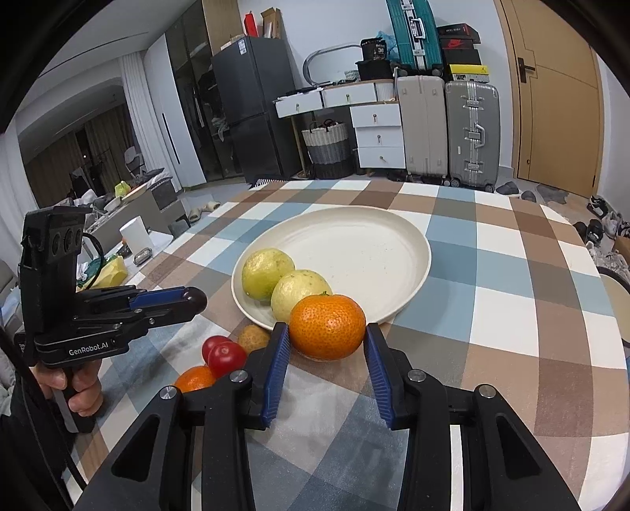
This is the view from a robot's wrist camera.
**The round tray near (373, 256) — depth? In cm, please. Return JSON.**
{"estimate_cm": 25.0}

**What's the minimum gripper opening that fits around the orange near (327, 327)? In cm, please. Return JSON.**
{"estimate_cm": 3.6}

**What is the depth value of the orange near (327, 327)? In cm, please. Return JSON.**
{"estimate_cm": 10.4}

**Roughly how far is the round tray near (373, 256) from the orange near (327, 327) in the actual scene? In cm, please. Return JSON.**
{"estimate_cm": 15.9}

